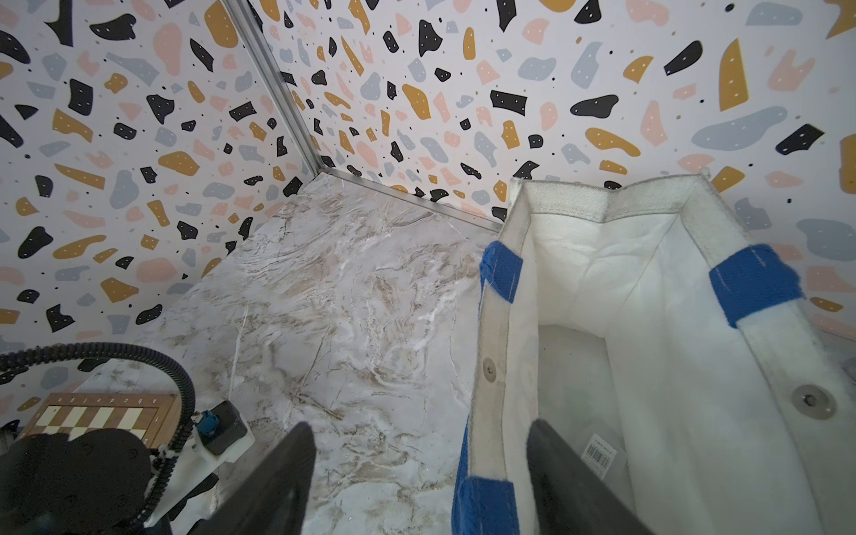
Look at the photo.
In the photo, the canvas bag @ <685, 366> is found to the right of the gripper.
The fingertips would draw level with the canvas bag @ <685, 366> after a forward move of 115 millimeters.
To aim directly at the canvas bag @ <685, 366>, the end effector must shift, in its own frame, down.
